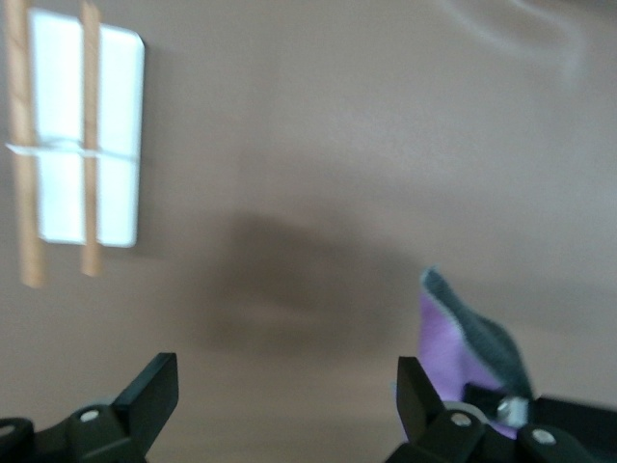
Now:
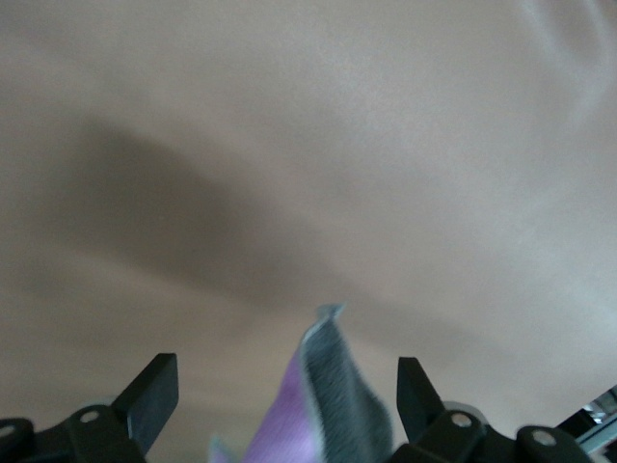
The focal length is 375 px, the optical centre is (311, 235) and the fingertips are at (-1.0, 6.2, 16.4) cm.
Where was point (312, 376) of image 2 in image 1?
[437, 296]
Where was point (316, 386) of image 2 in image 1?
[443, 300]
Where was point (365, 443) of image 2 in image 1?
[491, 337]
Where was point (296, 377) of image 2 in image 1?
[427, 300]
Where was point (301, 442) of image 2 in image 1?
[448, 332]
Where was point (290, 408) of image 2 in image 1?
[432, 317]
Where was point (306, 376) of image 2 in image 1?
[433, 296]
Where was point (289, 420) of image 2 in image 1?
[434, 323]
